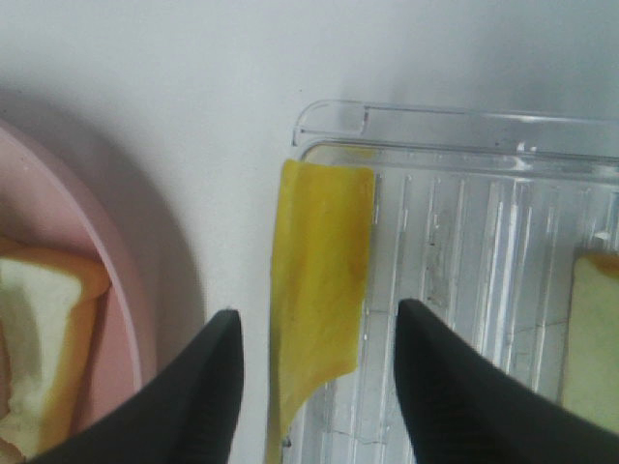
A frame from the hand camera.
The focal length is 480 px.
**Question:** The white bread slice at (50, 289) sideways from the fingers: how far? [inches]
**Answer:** Left 3.7 in

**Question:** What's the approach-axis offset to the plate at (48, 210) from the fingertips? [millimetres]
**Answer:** 79 mm

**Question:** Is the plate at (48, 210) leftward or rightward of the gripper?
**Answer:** Left

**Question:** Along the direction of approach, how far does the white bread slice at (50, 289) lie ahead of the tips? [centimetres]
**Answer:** 5.7 cm

